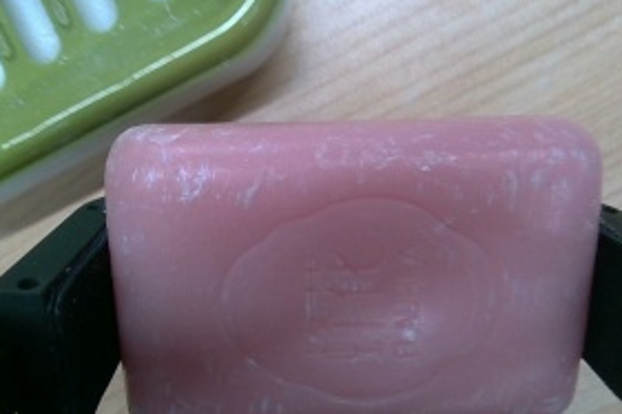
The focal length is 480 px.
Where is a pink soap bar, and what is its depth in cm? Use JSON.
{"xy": [353, 260], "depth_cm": 6.6}
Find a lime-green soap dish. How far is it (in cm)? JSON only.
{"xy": [9, 49], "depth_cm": 12.8}
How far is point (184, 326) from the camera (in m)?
0.07
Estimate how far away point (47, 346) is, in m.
0.07
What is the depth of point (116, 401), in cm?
14.9
